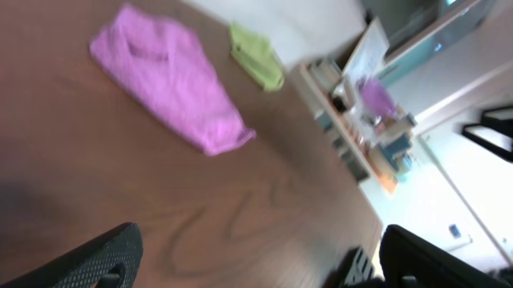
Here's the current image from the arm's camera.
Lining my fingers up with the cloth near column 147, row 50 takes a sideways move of 17 cm left.
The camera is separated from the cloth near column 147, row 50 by 41 cm.
